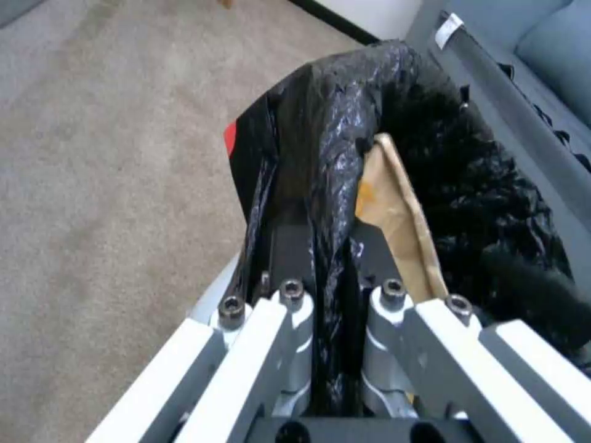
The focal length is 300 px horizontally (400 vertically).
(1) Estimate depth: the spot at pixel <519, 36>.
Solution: Close to 130.6 cm.
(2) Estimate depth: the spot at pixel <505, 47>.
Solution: Close to 132.3 cm.
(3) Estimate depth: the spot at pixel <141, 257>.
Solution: Close to 47.4 cm.
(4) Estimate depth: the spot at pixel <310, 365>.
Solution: Close to 8.9 cm.
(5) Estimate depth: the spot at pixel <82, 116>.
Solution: Close to 56.3 cm.
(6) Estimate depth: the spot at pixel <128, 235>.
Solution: Close to 48.3 cm.
